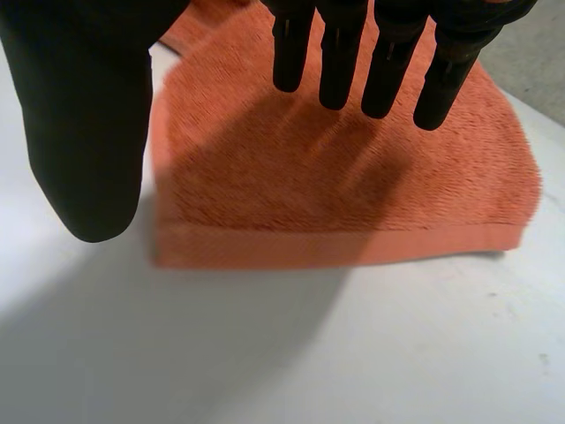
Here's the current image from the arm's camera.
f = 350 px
The real-world distance between the surface at (297, 340) and the surface at (296, 319) is approximately 0.8 cm.
The scene depth at the surface at (280, 354) is 12.0 cm.
The distance from the camera to the surface at (297, 340) is 12.6 cm.
Looking through the camera, the surface at (471, 406) is about 13.3 cm away.
From the viewpoint of this photo, the surface at (495, 281) is 19.3 cm away.
